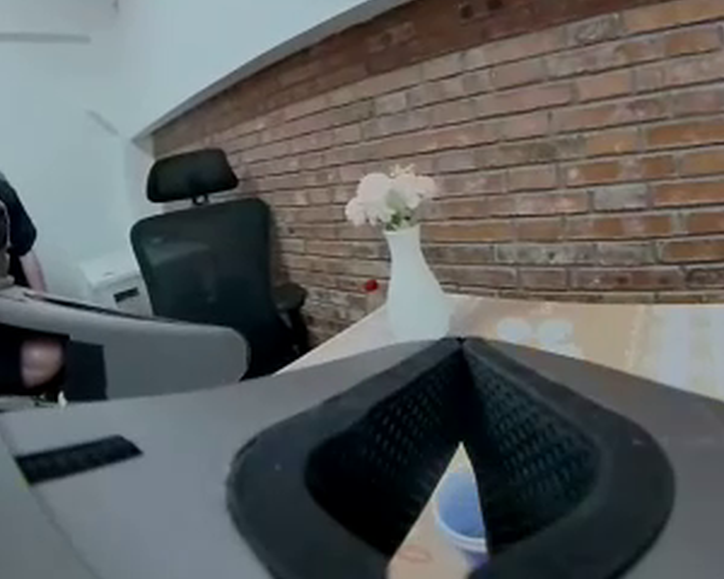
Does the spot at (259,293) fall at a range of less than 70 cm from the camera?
no
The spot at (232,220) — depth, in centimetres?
137.3 cm
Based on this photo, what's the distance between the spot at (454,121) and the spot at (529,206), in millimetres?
272 mm
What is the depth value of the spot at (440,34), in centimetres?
70.3 cm
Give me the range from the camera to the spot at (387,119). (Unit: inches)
35.7 in
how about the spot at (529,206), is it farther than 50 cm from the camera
yes
